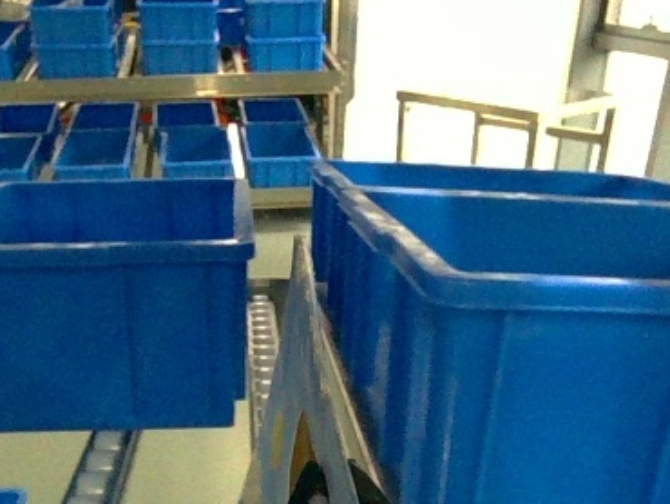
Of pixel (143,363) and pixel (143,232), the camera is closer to pixel (143,363).
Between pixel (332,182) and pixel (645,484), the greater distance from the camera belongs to pixel (332,182).
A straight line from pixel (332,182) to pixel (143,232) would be 32.5 centimetres long.
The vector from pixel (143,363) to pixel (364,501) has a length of 56.2 centimetres.
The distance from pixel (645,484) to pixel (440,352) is 15.3 centimetres.
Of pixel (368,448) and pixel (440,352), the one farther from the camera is pixel (368,448).
